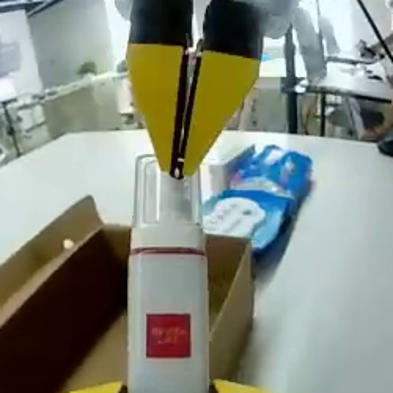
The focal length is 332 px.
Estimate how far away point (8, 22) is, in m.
4.696
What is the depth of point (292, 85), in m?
0.931
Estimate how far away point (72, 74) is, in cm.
541.7
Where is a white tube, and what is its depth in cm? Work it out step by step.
Position in the image: (169, 335)
Opposite edges: (130, 317), (206, 317)
Apparent size = 206 - 130 = 76 px
True size ≈ 2.7 cm
Distance = focal length * true size / apparent size = 332 * 2.7 / 76 = 11.8 cm
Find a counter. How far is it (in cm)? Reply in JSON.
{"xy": [371, 288], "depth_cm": 30.9}
